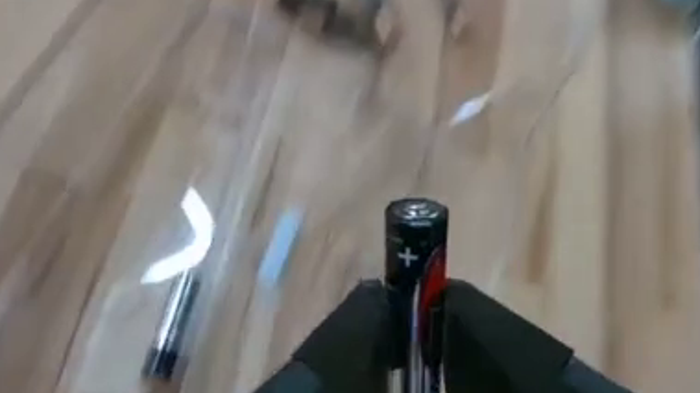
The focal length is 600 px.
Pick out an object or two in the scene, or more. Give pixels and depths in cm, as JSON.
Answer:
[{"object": "red-and-black battery", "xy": [416, 312], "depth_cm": 10.2}]

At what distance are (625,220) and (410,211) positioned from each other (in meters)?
0.325

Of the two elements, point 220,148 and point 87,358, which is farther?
point 220,148

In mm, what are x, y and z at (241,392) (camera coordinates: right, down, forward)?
(-46, 82, 252)

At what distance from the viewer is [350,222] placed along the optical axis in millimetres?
300

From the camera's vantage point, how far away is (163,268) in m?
0.257

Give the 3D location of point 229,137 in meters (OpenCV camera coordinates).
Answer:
(-0.058, -0.028, 0.290)

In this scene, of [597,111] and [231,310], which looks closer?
[231,310]

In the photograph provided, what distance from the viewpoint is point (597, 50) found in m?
0.430

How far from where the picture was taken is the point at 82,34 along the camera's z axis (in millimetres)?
279

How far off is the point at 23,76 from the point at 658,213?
378mm

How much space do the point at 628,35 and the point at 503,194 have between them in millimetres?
203

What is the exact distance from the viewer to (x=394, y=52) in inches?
13.80

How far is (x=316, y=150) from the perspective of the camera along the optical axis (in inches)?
12.08

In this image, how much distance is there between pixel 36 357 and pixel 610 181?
33.8cm

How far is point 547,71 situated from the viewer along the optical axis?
400 millimetres

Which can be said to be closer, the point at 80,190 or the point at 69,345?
the point at 69,345

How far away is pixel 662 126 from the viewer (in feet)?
1.410
